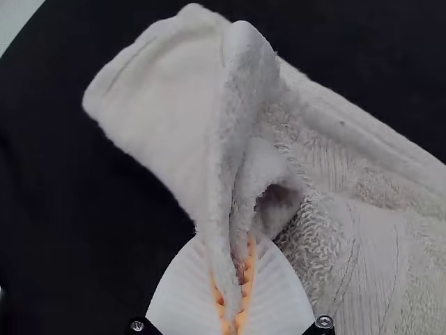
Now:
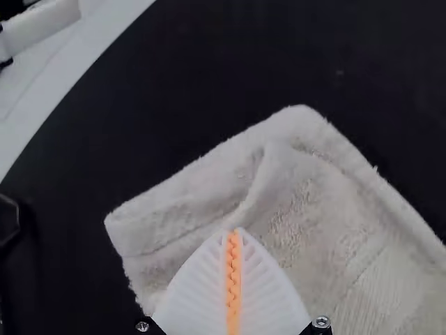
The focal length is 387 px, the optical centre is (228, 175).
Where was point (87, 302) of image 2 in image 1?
[55, 175]
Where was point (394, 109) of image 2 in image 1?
out of view
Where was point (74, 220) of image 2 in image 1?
[38, 117]
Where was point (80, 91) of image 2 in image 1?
[33, 24]
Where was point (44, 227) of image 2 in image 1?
[11, 132]
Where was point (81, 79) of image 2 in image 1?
[33, 16]
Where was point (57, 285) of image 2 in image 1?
[26, 173]
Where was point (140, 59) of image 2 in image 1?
out of view
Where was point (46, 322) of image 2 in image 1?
[18, 209]
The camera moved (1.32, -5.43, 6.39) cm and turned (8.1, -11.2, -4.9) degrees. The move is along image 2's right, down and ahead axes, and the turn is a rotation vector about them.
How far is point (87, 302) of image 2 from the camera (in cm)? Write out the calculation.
Same point in image 1: (55, 175)
Lens distortion: too large to triangulate
Estimated depth ≈ 22.8 cm
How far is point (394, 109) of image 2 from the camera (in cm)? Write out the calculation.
Same point in image 1: out of view, so can't triangulate
Estimated depth ≈ 17.9 cm
